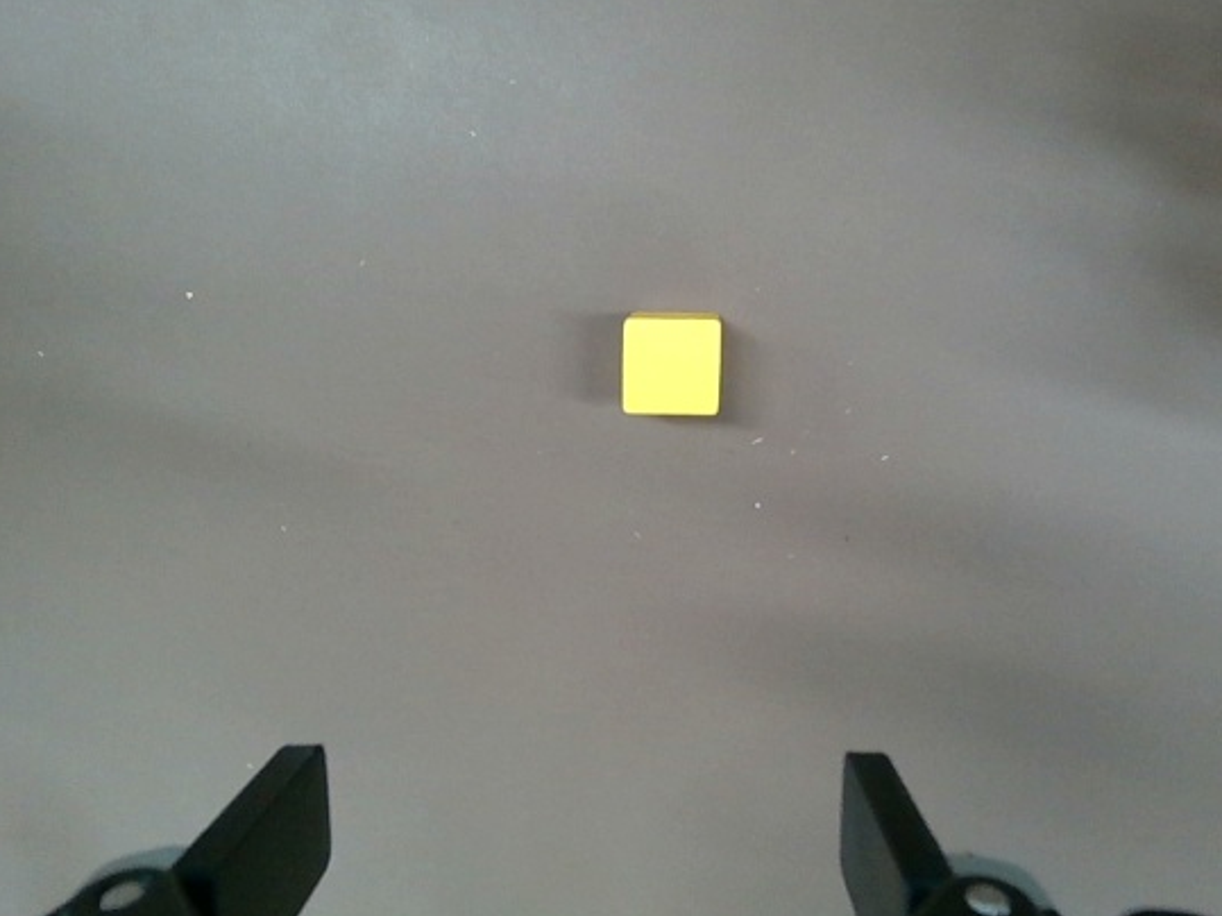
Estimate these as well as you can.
Q1. Wider than 0.08m? I mean the yellow block seen at [669, 348]. True or false?
A1. False

Q2. Give me the depth of the yellow block seen at [669, 348].
A2. Roughly 0.455m.

